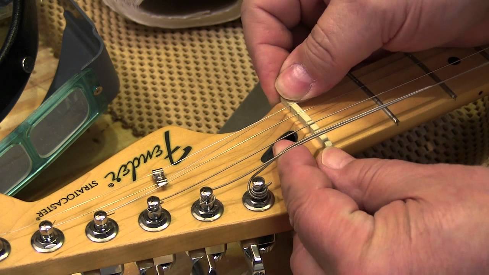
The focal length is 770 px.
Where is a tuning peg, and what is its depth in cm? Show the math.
Location: (156, 265)
Edge pixels: (139, 269), (174, 261)
Size in pixels = √((174 − 139)² + (269 − 261)²) = 36 px
Real size ≈ 1.6 cm
Distance = focal length × real size ÷ size in pixels = 770 × 1.6 ÷ 36 = 34.2 cm
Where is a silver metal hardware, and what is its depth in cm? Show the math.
Location: (154, 215)
Edge pixels: (153, 196), (155, 231)
Size in pixels = √((155 − 153)² + (231 − 196)²) = 35 px
Real size ≈ 1.6 cm
Distance = focal length × real size ÷ size in pixels = 770 × 1.6 ÷ 35 = 35.2 cm
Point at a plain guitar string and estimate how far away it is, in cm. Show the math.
Location: (229, 136)
Edge pixels: (10, 232), (483, 50)
Size in pixels = √((483 − 10)² + (232 − 50)²) = 507 px
Real size ≈ 25.1 cm
Distance = focal length × real size ÷ size in pixels = 770 × 25.1 ÷ 507 = 38.1 cm
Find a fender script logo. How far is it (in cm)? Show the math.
Location: (146, 157)
Edge pixels: (104, 177), (190, 146)
Size in pixels = √((190 − 104)² + (177 − 146)²) = 91 px
Real size ≈ 4.4 cm
Distance = focal length × real size ÷ size in pixels = 770 × 4.4 ÷ 91 = 37.2 cm
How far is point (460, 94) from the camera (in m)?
0.40
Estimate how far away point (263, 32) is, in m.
0.42
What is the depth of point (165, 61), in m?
0.48
